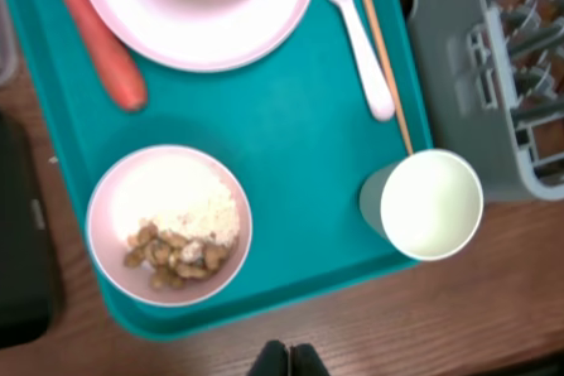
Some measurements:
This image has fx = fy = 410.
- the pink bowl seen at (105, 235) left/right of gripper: Left.
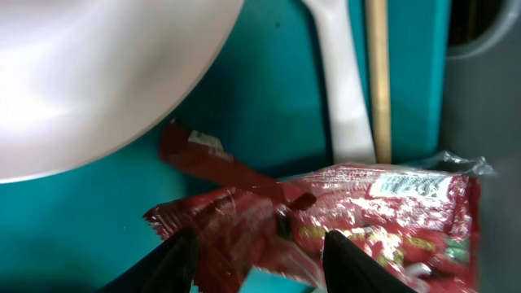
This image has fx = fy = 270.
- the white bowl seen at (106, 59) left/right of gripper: Left.
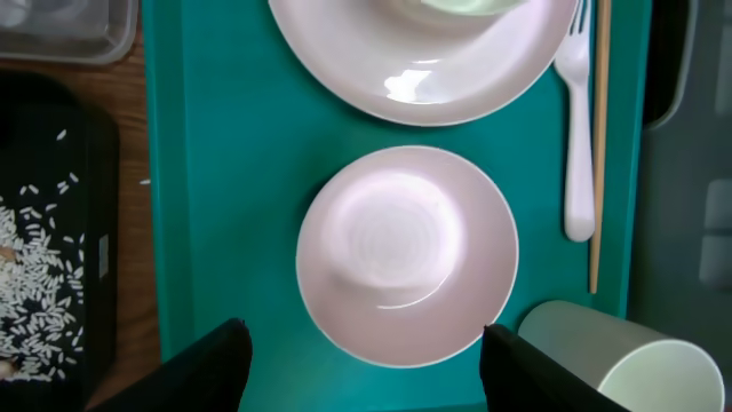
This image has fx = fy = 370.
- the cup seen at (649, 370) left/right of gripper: Right.
